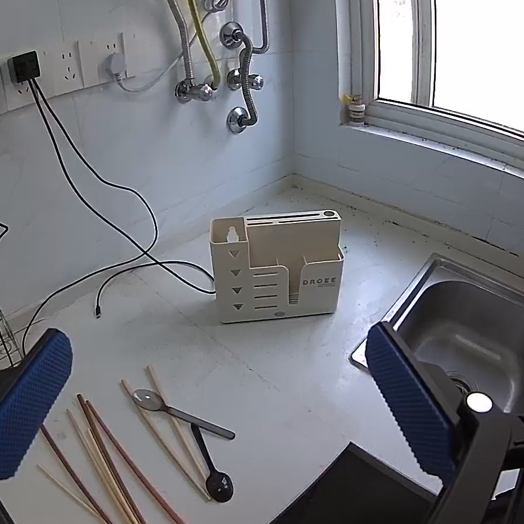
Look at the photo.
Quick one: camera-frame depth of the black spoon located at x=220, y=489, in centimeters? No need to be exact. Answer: Close to 36 cm.
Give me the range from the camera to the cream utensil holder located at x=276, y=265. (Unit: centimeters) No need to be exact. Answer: 61 cm.
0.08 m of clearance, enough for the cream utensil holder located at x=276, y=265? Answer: No.
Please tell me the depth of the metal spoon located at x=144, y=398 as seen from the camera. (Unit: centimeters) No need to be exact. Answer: Depth: 49 cm.
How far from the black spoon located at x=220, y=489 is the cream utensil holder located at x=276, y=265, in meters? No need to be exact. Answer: The distance is about 0.37 m.
